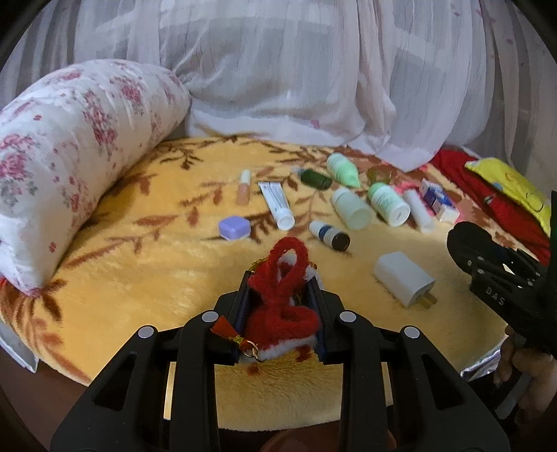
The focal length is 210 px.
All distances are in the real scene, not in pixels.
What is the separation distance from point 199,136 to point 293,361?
0.66 m

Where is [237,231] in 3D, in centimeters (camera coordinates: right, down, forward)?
(-4.7, 0.6, 23.4)

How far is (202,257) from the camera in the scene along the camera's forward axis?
7.63 inches

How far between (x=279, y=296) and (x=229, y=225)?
156 mm

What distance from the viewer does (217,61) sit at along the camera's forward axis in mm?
463

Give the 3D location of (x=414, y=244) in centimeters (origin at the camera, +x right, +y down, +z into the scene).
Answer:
(19.6, 2.7, 26.9)

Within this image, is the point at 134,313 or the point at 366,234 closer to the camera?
the point at 134,313

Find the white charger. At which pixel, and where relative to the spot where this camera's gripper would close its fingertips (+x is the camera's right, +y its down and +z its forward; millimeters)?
[404, 278], offset (106, 10, 26)

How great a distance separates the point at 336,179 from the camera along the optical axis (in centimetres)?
40.9

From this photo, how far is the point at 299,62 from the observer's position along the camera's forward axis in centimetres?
46.1

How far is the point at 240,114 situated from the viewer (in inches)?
22.51

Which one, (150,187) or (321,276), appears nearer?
(321,276)

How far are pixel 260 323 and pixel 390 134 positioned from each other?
0.70 m

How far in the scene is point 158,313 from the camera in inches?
5.11

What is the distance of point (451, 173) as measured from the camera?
532 mm

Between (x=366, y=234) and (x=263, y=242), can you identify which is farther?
(x=366, y=234)

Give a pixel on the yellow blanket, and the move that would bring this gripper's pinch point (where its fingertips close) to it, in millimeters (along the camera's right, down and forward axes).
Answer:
[139,278], offset (-122, 11, 24)

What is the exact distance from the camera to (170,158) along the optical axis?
0.41 metres

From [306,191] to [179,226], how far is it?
0.691 feet

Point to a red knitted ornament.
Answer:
[285,292]
